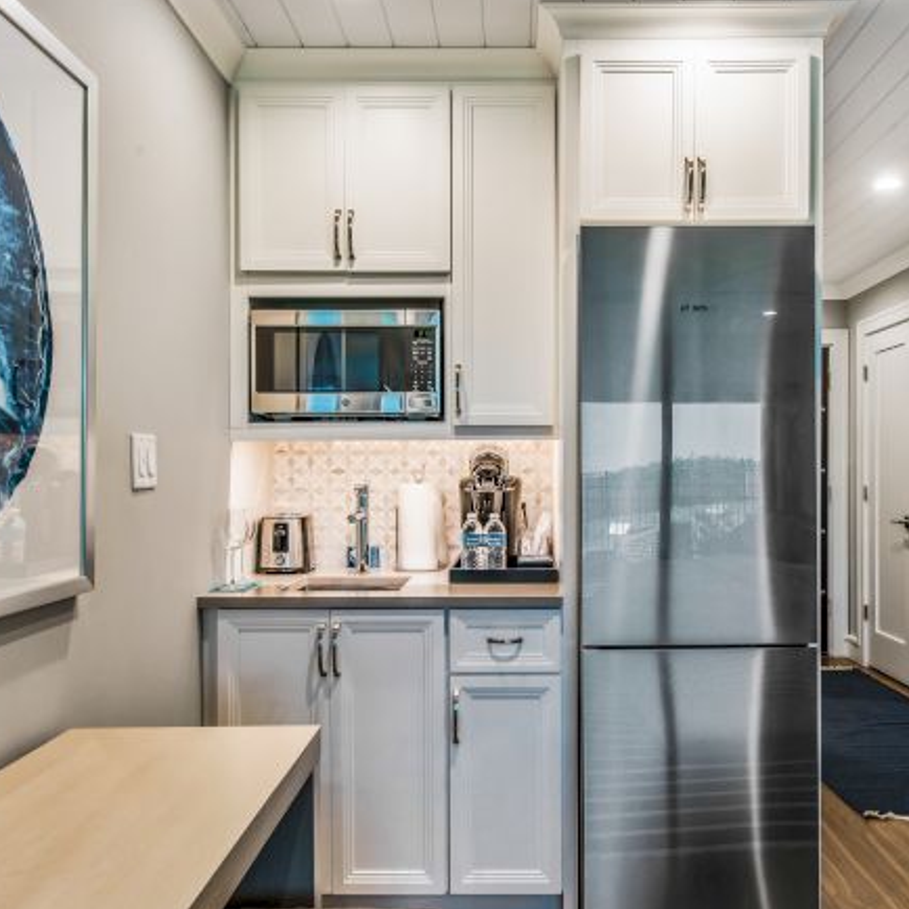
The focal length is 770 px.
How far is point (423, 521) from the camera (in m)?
2.55
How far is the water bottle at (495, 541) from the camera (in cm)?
239.3
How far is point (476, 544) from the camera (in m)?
2.37
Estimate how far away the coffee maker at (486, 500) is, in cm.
252.3
